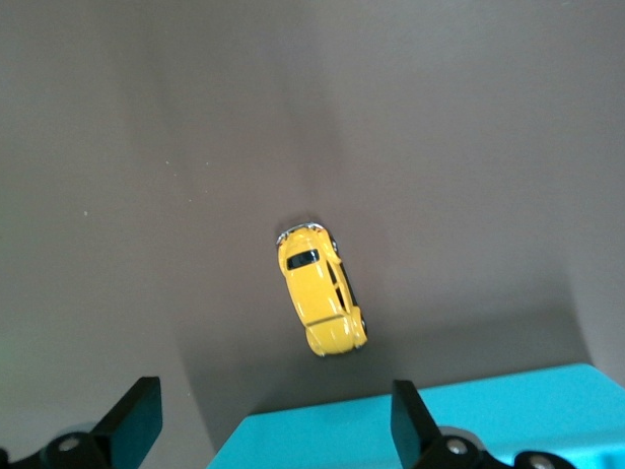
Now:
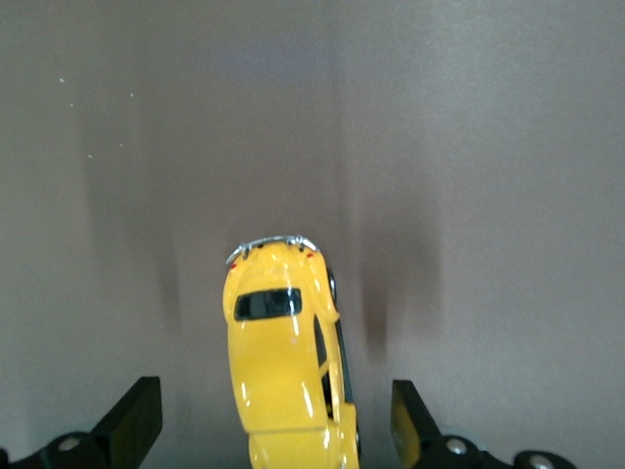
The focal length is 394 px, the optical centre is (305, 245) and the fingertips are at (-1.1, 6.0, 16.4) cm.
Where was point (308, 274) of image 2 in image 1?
[320, 241]
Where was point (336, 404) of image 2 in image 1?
[346, 303]
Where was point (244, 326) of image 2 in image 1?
[292, 274]
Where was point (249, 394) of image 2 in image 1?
[302, 307]
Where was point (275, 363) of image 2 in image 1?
[311, 288]
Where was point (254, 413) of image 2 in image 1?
[306, 316]
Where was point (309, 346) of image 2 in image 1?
[326, 276]
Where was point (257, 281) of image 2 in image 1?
[294, 250]
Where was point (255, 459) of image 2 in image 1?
[311, 339]
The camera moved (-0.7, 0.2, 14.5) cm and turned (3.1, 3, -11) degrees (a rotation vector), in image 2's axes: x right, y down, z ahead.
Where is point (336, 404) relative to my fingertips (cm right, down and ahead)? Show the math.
Match in image 1: (346, 303)
Lens distortion: small
With the camera's turn undone = (346, 303) rotated by (-3.1, -3, 11) degrees = (312, 329)
Shift in y = 329 − 404 = -75 px
Pixels from centre = 329 − 245 = 84 px
Depth = (focal length × move down − pixels from centre × move ahead) ÷ shift = (394 × 0.2 − 84 × 14.5) ÷ (-75) = (78.8 − 1218) ÷ (-75) = -1139.2 ÷ (-75) = 15.2 cm
Right of the camera = (x − centre x) × depth ÷ focal length = (336 − 305) × 15.2 ÷ 394 = 1.2 cm
Down from the camera = (y − centre y) × depth ÷ focal length = (404 − 245) × 15.2 ÷ 394 = 6.1 cm
Offset = (right, down, depth) − fingertips = (1.2, 6.1, 15.2) − (-1.1, 6.0, 16.4) = (2.3, 0.1, -1.2) cm
Is that point where the fingertips would close? maybe
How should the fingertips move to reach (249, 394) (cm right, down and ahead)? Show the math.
Match in image 1: (302, 307)
Lens distortion: small
With the camera's turn undone = (302, 307) rotated by (-3.1, -3, 11) degrees = (267, 325)
Shift in y = 325 − 394 = -69 px
Pixels from centre = 325 − 245 = 80 px
Depth = (focal length × move down − pixels from centre × move ahead) ÷ shift = (394 × 0.2 − 80 × 14.5) ÷ (-69) = (78.8 − 1160) ÷ (-69) = -1081.2 ÷ (-69) = 15.7 cm
Right of the camera = (x − centre x) × depth ÷ focal length = (249 − 305) × 15.7 ÷ 394 = -2.2 cm
Down from the camera = (y − centre y) × depth ÷ focal length = (394 − 245) × 15.7 ÷ 394 = 5.9 cm
Offset = (right, down, depth) − fingertips = (-2.2, 5.9, 15.7) − (-1.1, 6.0, 16.4) = (-1.1, -0.1, -0.7) cm
Is that point where the fingertips would close? yes
